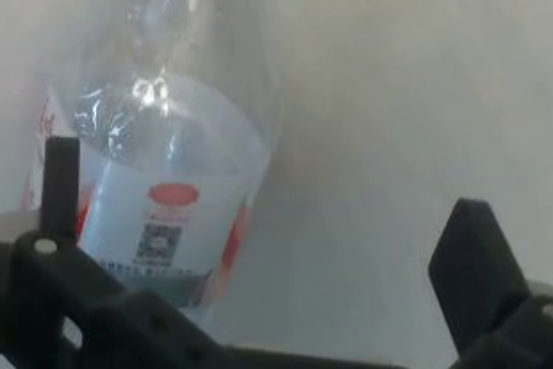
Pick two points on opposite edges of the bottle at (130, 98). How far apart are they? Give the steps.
Actual size ≈ 6.3 cm
Edge pixels: (49, 94), (275, 106)
Size in the image = √((275 − 49)² + (106 − 94)²) = 226 px
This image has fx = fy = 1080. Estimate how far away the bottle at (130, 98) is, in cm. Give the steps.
Distance from the camera = focal length × actual size / size in the image = 1080 × 6.3 / 226 = 30.1 cm
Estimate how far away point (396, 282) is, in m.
0.394
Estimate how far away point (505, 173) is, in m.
0.369
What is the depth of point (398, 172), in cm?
36.5
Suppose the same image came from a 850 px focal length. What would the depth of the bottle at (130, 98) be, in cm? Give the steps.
Distance from the camera = focal length × actual size / size in the image = 850 × 6.3 / 226 = 23.7 cm
